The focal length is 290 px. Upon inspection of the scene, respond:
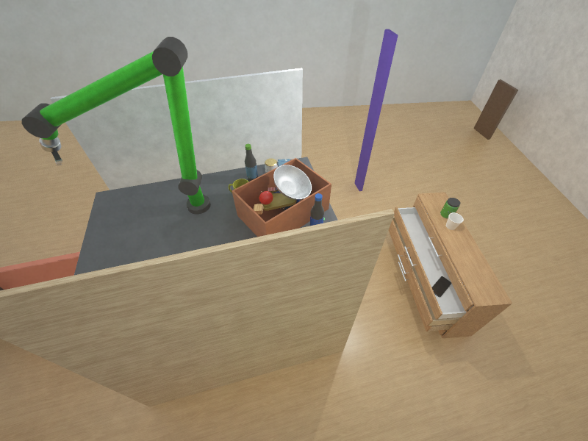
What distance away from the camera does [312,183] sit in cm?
146.9

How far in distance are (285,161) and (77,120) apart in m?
1.054

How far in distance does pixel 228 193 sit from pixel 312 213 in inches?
20.96

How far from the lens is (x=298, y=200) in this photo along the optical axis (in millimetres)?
1444

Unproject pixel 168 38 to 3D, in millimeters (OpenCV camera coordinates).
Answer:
(-409, -594, 950)

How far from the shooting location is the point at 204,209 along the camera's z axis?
1.454 meters

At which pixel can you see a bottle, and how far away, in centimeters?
(317, 211), 125.1 centimeters

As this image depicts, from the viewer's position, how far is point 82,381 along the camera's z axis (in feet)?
5.913

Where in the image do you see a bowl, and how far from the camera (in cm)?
(292,182), 140.7 cm

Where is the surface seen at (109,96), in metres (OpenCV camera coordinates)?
(-0.641, -0.429, 1.010)

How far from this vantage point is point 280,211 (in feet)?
4.815

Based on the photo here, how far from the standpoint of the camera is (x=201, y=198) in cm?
143.1

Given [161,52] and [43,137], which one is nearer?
[161,52]

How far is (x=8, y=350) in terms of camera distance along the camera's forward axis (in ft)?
6.331

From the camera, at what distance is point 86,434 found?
1627 mm

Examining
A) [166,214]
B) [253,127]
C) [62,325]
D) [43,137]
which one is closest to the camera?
[62,325]

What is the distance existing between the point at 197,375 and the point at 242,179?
1.056m

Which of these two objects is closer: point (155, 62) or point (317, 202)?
point (155, 62)

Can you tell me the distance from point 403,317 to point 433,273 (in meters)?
0.384
